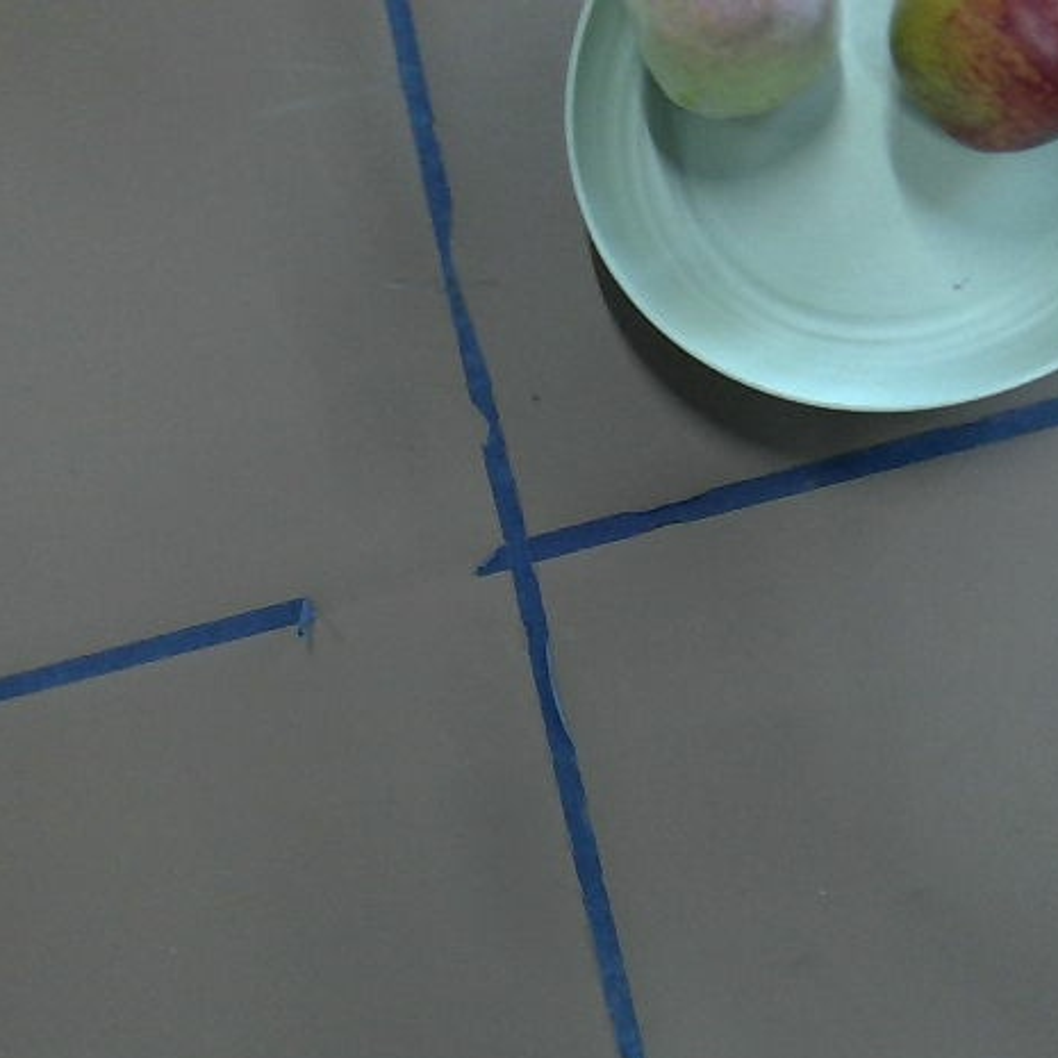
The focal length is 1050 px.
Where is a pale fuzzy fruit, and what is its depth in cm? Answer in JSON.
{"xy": [731, 58], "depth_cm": 34.0}
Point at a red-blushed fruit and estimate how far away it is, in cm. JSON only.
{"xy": [1011, 73], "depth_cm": 31.2}
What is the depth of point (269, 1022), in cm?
42.9
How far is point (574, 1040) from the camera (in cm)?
40.1
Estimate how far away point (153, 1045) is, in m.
0.440
